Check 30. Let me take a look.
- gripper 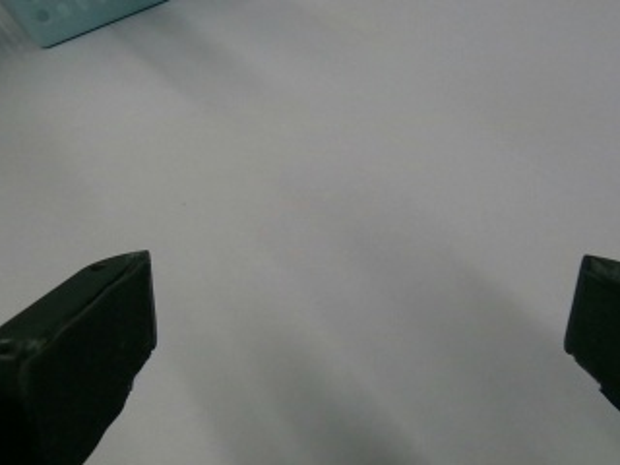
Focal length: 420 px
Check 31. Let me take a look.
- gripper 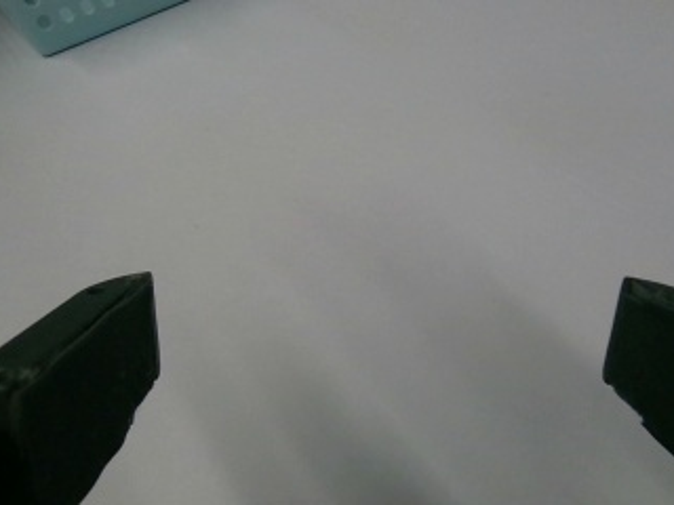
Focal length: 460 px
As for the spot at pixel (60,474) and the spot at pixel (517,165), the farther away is the spot at pixel (517,165).
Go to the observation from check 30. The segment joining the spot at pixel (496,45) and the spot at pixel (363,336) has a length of 23.0 centimeters.
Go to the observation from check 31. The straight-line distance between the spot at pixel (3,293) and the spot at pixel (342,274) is 14.9 centimeters.
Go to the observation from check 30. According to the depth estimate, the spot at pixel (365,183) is 21.7 centimeters from the camera.
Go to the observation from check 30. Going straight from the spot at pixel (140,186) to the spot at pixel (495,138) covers 19.5 centimeters.
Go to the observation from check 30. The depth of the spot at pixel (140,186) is 22.8 centimeters.
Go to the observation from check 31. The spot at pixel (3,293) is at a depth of 19.8 centimeters.
